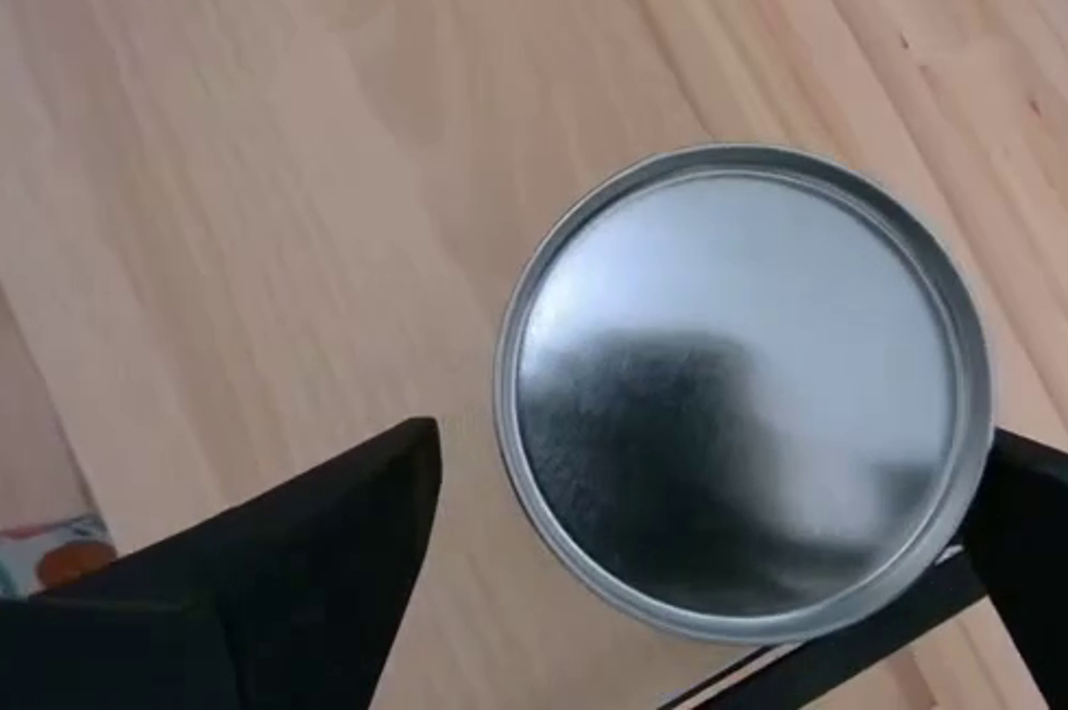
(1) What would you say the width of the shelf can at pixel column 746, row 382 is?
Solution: 2.5in.
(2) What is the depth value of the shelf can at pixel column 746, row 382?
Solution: 3.6in.
